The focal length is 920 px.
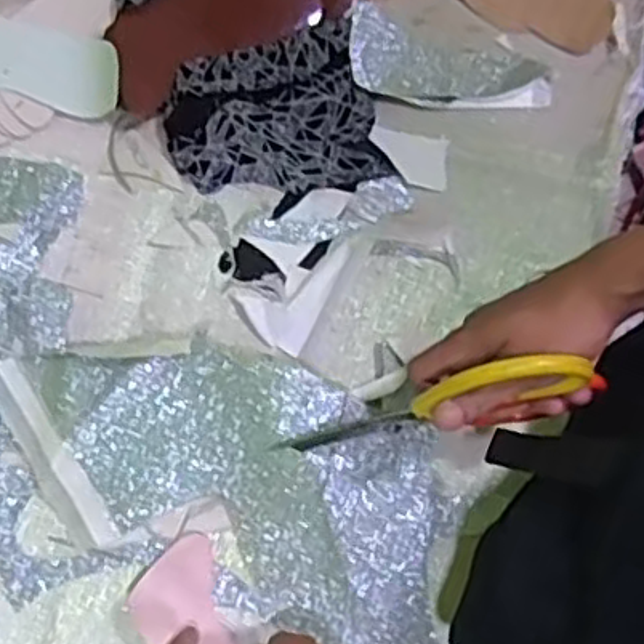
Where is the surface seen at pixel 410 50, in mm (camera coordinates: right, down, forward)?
(70, -217, 760)

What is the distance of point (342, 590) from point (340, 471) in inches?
3.22

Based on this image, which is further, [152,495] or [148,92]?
[148,92]

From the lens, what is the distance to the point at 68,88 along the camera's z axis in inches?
27.80

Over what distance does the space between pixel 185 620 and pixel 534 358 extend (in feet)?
0.978

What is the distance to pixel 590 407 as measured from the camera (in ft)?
1.728

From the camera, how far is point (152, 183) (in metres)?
0.713

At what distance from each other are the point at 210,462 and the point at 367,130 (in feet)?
0.935

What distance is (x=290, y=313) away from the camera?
2.251 ft

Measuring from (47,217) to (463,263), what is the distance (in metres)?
0.318

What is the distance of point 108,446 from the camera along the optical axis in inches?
25.20

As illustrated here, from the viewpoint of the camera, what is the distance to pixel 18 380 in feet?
2.106

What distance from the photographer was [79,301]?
0.678m

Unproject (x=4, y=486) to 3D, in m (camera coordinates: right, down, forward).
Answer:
(-0.227, 0.117, 0.638)

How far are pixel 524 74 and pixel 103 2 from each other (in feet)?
1.096

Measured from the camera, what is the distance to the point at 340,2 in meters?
0.720

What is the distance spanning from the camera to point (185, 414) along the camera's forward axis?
640mm

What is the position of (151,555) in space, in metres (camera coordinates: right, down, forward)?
(-0.121, 0.165, 0.632)

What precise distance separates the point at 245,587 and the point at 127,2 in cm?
44.7
